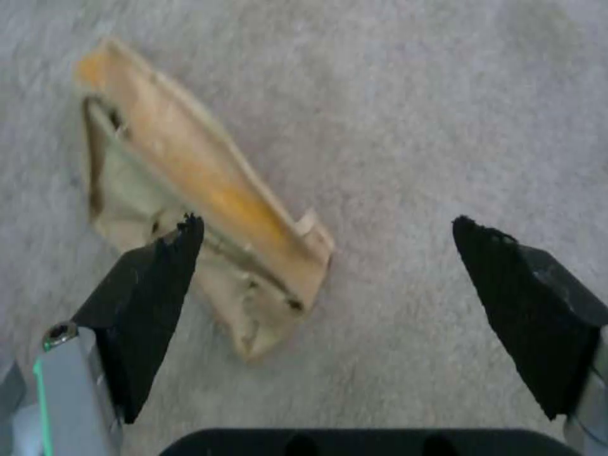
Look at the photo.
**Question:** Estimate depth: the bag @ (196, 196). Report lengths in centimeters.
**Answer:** 16 cm or so.

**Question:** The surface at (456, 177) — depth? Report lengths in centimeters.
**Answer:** Maybe 25 cm.

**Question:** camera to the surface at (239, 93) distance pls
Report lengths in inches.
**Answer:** The depth is 9 in.

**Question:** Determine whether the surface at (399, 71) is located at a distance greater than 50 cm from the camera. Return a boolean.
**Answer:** False

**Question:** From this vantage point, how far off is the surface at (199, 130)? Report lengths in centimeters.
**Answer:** Looks like 17 cm.

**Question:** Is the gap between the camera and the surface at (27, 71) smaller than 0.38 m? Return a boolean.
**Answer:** True

